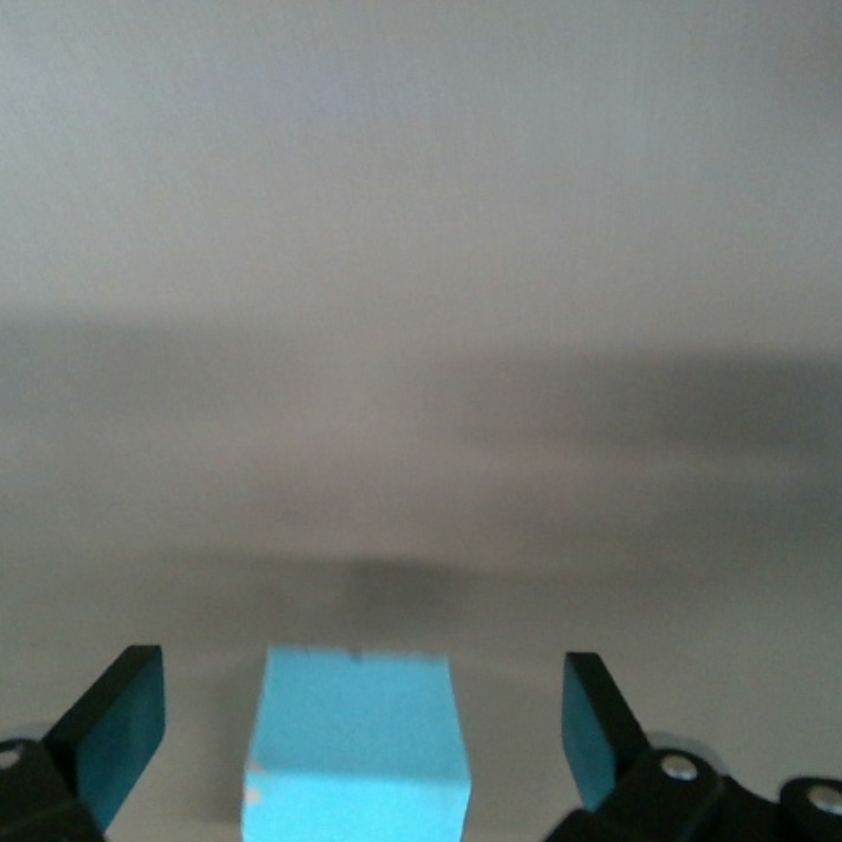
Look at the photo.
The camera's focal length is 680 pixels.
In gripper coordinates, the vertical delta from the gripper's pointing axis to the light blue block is 6 mm down.
